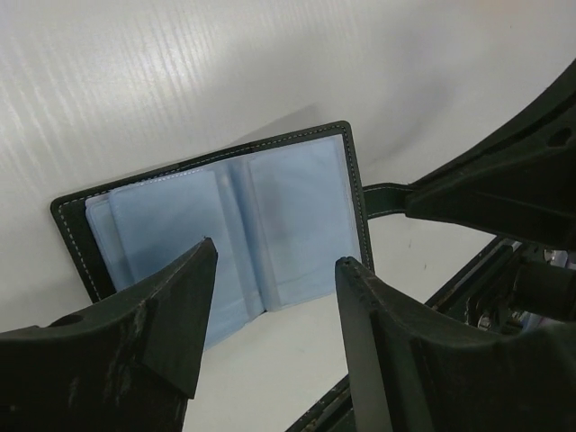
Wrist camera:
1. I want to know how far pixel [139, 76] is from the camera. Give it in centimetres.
~16.3 centimetres
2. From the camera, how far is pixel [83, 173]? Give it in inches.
~6.1 inches
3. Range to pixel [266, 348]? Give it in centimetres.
~22.9 centimetres
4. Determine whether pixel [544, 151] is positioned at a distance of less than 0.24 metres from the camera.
Yes
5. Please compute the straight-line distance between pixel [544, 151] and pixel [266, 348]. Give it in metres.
~0.186 metres
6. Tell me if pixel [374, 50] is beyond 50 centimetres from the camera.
No
